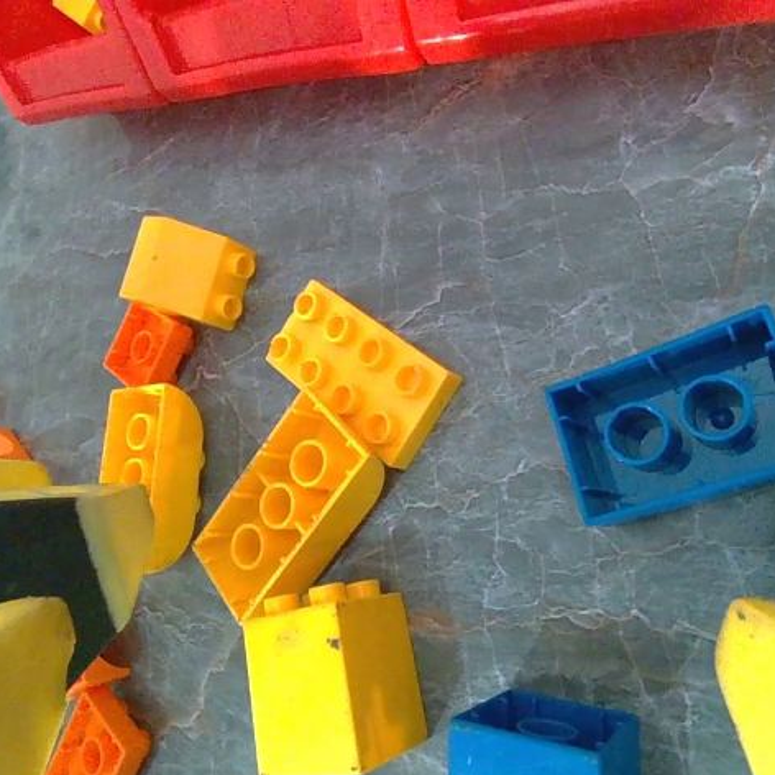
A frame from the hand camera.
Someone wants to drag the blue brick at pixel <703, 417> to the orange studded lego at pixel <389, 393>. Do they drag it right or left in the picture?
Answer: left
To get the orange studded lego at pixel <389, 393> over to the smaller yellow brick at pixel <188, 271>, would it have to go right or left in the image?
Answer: left
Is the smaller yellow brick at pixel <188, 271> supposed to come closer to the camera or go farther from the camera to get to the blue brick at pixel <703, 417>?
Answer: closer
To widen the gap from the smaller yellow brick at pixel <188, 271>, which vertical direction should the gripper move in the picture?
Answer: down
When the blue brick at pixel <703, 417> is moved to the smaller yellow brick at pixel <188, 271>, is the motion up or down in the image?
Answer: up
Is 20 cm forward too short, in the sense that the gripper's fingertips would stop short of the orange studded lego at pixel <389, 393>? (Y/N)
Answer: N
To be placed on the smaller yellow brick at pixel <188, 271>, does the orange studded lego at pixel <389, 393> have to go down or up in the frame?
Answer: up
